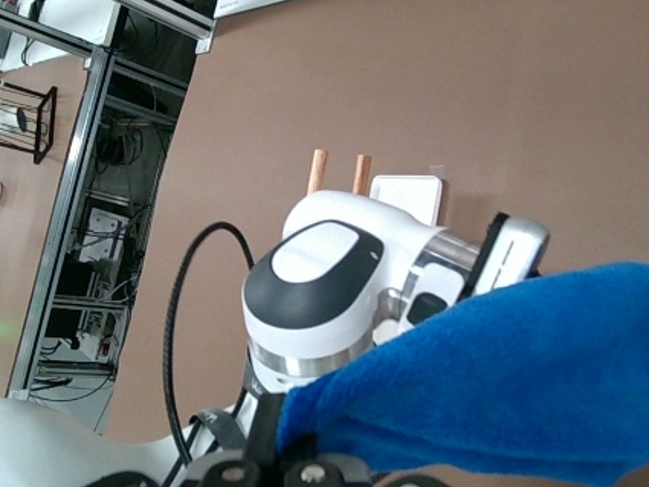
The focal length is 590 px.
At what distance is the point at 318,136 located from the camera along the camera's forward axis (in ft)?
2.822

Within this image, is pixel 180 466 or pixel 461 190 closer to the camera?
pixel 180 466

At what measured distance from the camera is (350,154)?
0.803 metres

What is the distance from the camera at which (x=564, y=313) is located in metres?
0.199

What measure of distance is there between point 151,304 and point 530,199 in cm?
77.4

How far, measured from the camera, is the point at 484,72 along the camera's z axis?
0.664 metres

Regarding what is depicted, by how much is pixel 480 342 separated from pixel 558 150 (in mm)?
462

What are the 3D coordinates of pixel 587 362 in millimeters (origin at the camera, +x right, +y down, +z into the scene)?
(94, 43, 212)

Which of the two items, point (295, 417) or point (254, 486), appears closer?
point (254, 486)

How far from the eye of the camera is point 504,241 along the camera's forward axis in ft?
1.084

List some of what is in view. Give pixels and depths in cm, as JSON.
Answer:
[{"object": "towel", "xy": [526, 382], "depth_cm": 19.4}]

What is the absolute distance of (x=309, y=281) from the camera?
340mm

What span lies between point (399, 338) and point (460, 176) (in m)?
0.523

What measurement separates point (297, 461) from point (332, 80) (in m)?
0.790

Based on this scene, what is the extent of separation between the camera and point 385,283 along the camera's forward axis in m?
0.363

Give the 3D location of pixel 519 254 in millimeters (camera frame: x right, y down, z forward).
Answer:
(108, 6, 326)

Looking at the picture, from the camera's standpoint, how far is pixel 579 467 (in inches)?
8.55

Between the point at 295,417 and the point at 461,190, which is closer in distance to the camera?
the point at 295,417
